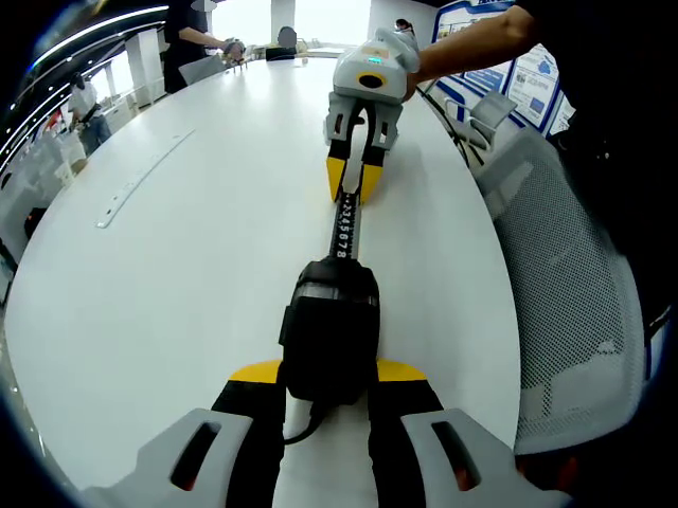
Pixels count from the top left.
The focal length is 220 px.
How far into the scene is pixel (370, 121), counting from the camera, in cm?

Roughly 23.6 cm

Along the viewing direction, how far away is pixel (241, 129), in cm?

Roughly 37.5 cm

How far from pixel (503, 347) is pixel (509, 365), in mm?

Roughly 23 mm

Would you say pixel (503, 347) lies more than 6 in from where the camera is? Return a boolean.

True

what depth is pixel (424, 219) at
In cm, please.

Roughly 26.4 cm

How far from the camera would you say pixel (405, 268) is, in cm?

Roughly 22.3 cm

